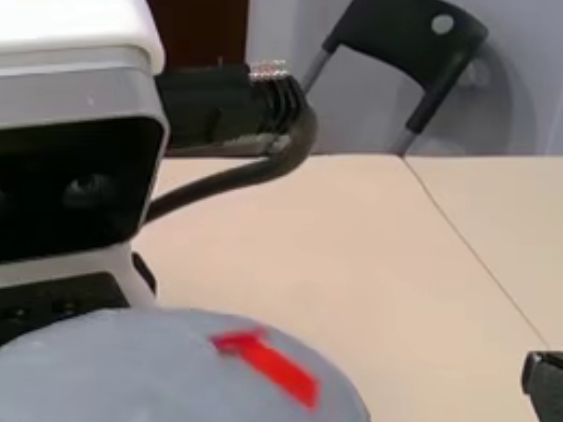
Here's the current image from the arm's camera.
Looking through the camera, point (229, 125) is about 6.4 in away.
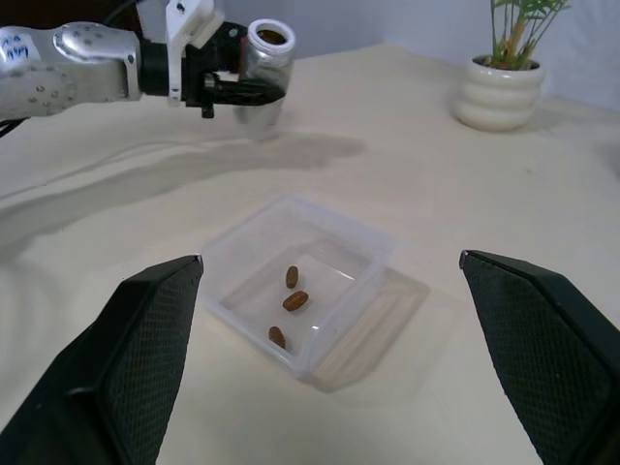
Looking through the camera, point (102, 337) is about 2.4 in away.
